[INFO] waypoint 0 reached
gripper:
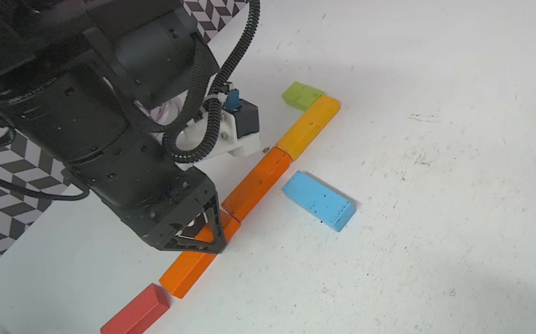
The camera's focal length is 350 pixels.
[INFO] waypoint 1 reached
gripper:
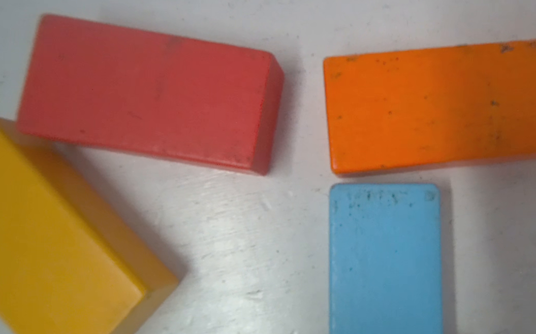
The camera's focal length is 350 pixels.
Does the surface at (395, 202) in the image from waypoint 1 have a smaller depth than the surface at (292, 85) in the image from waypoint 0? yes
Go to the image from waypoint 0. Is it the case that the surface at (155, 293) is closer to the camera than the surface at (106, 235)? yes
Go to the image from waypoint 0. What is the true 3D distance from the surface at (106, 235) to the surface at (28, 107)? 27.3 cm
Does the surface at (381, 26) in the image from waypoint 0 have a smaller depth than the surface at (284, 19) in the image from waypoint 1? no
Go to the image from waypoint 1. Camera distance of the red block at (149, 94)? 10.2 cm
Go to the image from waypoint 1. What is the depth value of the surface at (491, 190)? 8.9 cm
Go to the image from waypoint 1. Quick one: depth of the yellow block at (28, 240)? 10.4 cm
